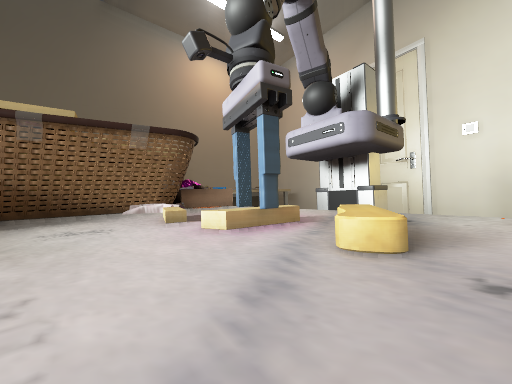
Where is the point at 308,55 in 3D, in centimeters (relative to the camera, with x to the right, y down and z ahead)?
(14.4, -37.5, 57.3)

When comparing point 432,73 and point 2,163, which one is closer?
point 2,163

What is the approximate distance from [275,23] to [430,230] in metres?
2.942

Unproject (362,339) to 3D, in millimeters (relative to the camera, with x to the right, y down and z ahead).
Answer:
(31, 43, 61)

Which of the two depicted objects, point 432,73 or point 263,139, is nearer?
point 263,139

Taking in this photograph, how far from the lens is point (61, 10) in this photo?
1.870 metres

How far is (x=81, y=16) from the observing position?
1.954 meters

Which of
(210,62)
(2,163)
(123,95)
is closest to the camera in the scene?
(2,163)

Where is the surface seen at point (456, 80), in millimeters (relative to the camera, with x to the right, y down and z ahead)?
(1591, -885, 1654)

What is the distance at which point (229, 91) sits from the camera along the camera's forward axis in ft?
9.587

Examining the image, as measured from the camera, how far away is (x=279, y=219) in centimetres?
30.2

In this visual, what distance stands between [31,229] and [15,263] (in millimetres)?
263

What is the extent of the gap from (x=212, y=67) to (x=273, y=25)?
0.901 metres

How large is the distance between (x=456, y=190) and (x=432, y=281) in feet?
7.167

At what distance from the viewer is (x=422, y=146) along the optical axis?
5.985ft

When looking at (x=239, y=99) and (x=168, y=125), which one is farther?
(x=168, y=125)

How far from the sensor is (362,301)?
83mm

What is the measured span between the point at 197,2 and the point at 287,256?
9.302 feet

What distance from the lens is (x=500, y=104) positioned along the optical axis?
58.19 inches

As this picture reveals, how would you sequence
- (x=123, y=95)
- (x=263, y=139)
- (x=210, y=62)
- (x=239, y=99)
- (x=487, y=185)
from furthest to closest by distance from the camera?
(x=210, y=62)
(x=123, y=95)
(x=487, y=185)
(x=239, y=99)
(x=263, y=139)

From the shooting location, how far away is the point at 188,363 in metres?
0.055

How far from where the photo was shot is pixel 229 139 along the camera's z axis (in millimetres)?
2898

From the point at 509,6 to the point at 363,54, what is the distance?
1.002m
